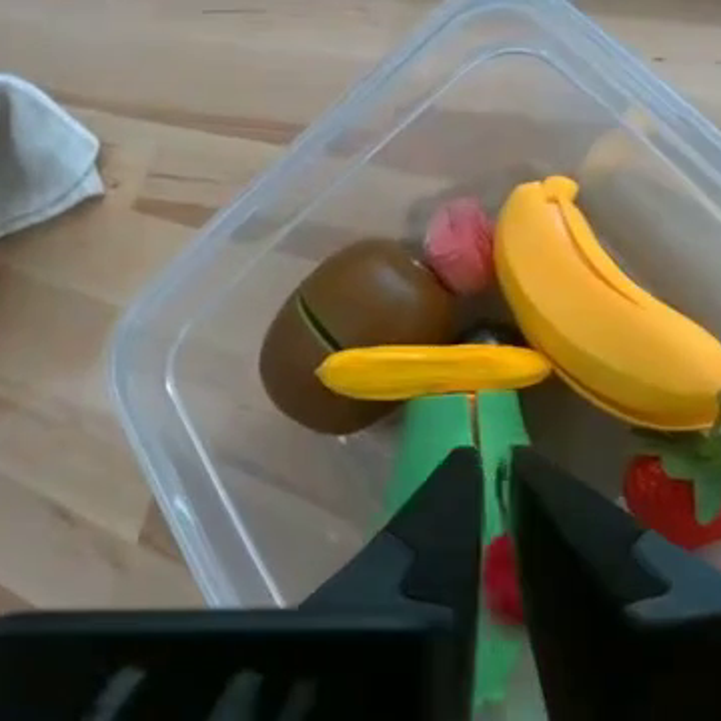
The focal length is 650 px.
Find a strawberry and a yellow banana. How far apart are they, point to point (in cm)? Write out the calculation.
Strawberry: pixel (681, 491), depth: about 18.5 cm
Yellow banana: pixel (633, 353), depth: about 18.1 cm
Gap in the image plane: about 4.2 cm
Depth gap = 18.5 - 18.1 = 0.4 cm
Straight-line distance = sqrt(gap in the image plane^2 + depth gap^2) = sqrt(4.2^2 + 0.4^2) = 4.2 cm
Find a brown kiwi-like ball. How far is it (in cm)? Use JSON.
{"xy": [371, 299], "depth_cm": 19.8}
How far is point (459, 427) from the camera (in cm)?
17.6
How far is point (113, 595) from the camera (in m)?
0.27
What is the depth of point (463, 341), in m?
0.20
